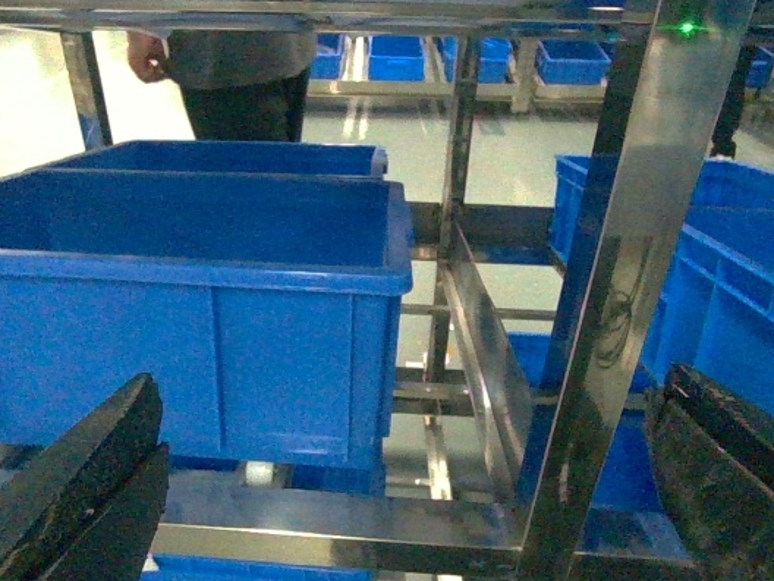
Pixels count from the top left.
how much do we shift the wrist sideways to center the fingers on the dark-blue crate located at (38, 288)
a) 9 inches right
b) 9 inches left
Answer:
b
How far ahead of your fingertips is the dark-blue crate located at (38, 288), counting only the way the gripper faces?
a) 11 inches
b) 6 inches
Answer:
a
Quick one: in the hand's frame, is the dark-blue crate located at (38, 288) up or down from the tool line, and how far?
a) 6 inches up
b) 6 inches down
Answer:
b
